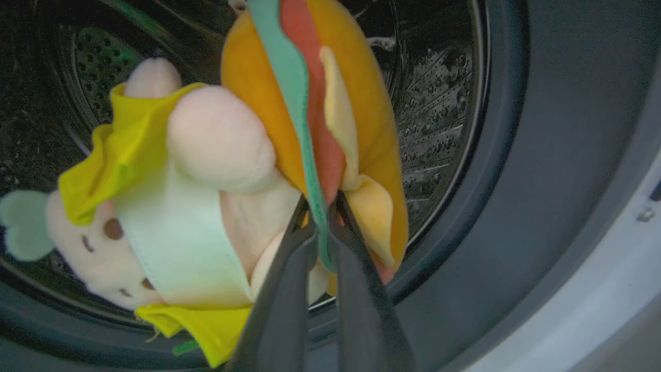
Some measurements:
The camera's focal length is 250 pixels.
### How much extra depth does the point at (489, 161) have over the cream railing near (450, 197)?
not visible

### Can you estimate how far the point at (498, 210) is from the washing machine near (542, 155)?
3.7 cm

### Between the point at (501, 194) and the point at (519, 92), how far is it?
5.2 cm

